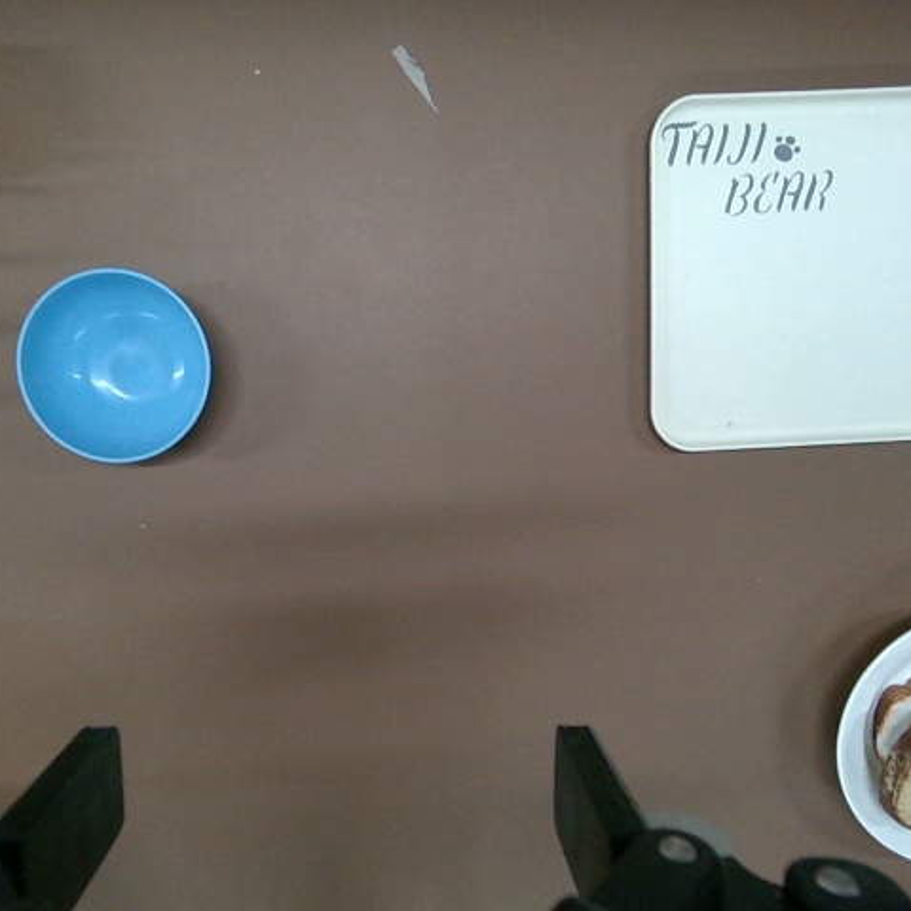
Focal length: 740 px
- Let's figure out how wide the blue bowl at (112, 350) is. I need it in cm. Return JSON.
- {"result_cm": 13.4}
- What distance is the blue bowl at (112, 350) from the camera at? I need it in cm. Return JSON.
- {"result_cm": 54.5}
